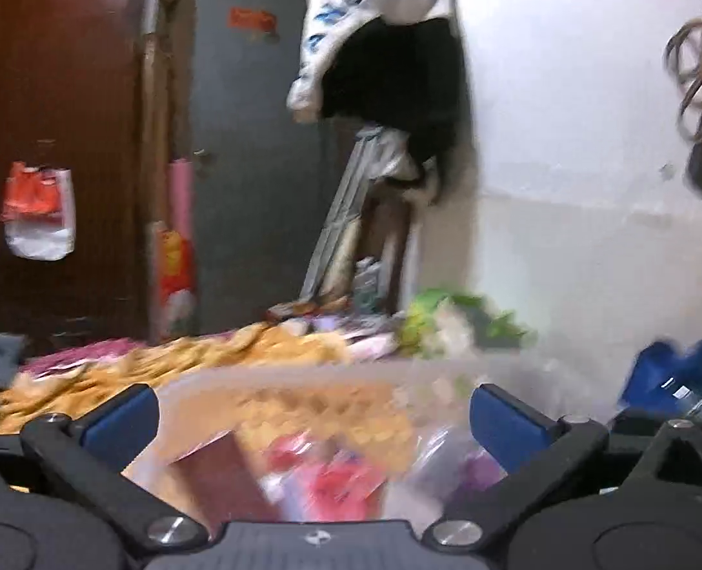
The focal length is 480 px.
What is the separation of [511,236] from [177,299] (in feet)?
6.043

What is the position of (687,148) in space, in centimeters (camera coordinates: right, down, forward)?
(57.2, -22.4, 64.1)

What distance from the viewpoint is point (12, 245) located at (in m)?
1.880

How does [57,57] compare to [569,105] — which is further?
[57,57]

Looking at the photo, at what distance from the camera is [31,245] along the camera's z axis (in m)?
1.910

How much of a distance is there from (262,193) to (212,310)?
2.343ft

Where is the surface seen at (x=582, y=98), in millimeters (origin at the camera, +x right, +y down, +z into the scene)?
(491, -383, 869)

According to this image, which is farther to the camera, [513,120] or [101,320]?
[101,320]

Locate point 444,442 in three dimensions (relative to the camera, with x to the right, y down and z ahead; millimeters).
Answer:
(62, 102, 298)

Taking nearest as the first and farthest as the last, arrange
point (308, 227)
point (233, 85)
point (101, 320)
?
1. point (101, 320)
2. point (233, 85)
3. point (308, 227)

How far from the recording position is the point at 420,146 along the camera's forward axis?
128.3cm

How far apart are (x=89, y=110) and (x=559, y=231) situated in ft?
6.671

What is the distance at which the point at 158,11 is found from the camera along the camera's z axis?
2304mm

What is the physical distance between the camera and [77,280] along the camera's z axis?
2077 mm

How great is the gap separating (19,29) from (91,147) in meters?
0.747

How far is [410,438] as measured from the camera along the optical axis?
0.337 meters

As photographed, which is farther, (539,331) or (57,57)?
(57,57)

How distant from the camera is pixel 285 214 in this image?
267.7 cm

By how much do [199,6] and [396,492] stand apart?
2.684m

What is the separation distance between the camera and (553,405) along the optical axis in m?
0.325

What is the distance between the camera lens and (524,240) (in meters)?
1.108

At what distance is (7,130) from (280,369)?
2294 mm

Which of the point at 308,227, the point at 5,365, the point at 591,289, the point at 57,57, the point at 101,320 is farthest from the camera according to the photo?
the point at 308,227
